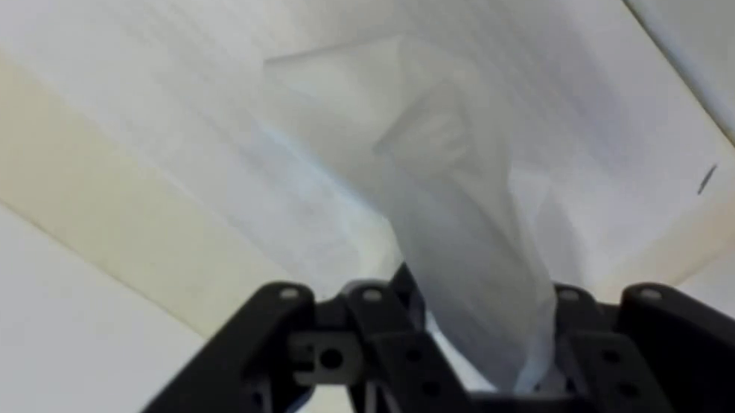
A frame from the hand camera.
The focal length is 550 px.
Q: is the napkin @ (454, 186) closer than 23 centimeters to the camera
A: yep
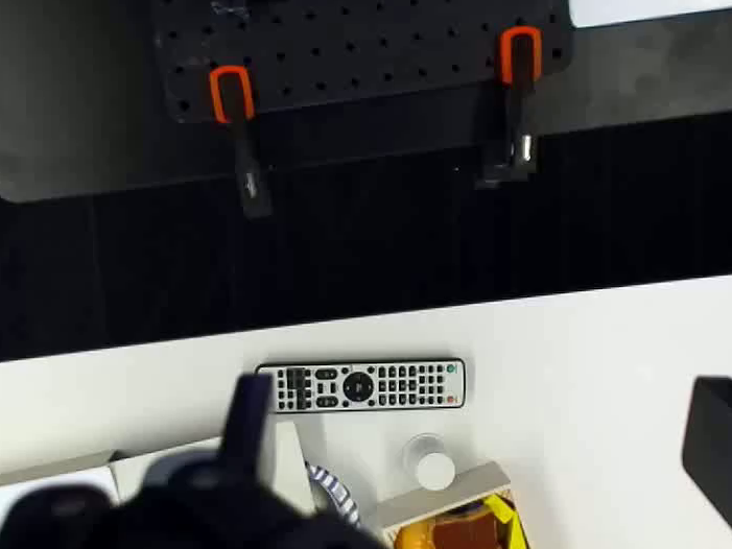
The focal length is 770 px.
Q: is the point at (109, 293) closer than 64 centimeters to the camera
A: nope
